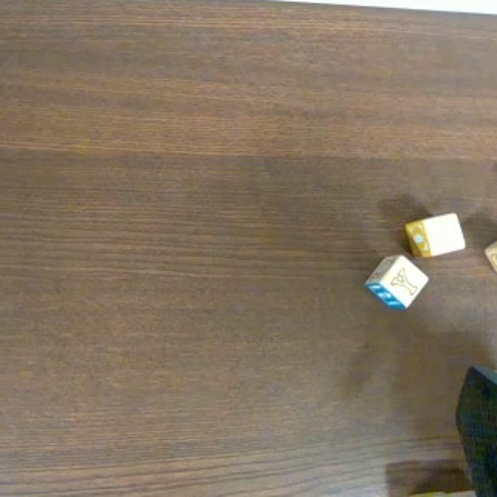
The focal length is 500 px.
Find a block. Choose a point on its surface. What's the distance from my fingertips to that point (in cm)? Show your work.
Where the fingertips would meet: at (211, 397), depth ~ 9.5 cm
Block: at (397, 280), depth ~ 39.3 cm
Forward = object depth - fingertip depth = 39.3 - 9.5 = 29.8 cm
Right of the fingertips ~ 14.4 cm
Down from the fingertips ~ 1.3 cm
Straight-line distance = sqrt(forward**2 + right**2 + down**2) = sqrt(29.8**2 + 14.4**2 + 1.3**2) = 33.1 cm
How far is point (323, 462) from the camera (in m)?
0.394
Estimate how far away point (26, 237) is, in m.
0.399
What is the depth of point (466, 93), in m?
0.466
